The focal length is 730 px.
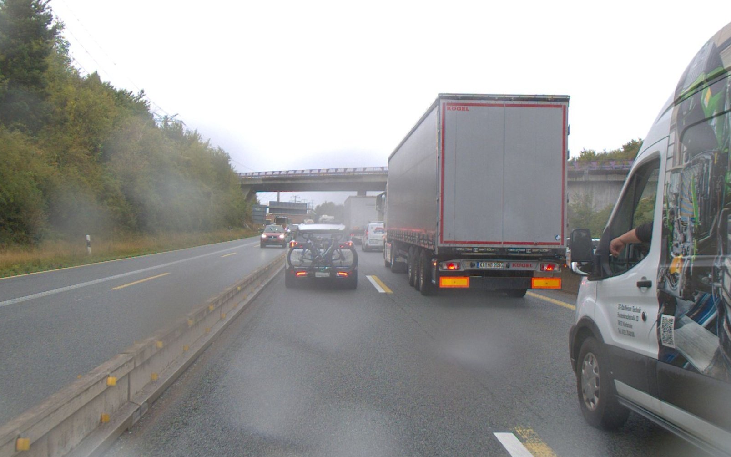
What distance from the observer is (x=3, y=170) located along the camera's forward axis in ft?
86.7

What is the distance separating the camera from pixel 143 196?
2030 inches

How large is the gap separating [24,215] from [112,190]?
542 inches

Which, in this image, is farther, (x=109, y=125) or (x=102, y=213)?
(x=109, y=125)

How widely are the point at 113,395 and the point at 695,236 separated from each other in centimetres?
392

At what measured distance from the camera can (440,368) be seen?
26.4 ft

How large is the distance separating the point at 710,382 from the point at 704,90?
5.33 feet

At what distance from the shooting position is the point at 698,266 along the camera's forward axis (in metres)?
4.25

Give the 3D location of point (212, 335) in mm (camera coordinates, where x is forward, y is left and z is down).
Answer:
(8736, 1834, 1216)

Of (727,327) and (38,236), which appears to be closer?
(727,327)

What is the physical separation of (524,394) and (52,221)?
33.9m

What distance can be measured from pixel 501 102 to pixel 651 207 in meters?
9.01

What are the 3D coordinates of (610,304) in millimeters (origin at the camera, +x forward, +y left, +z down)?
(5643, -1860, 548)

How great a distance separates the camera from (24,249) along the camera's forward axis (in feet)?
88.7

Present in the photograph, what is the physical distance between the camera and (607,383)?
577 centimetres

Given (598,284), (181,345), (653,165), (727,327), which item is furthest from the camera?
(181,345)

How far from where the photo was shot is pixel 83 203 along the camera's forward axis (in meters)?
36.1

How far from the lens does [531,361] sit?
8.60 metres

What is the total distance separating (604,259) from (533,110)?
901 cm

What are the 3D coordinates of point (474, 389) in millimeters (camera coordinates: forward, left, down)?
(7040, -1039, 1463)

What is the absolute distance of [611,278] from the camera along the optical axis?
5.69 m

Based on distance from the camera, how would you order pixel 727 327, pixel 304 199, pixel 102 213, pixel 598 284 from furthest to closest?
1. pixel 102 213
2. pixel 304 199
3. pixel 598 284
4. pixel 727 327

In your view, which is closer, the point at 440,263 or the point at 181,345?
the point at 181,345
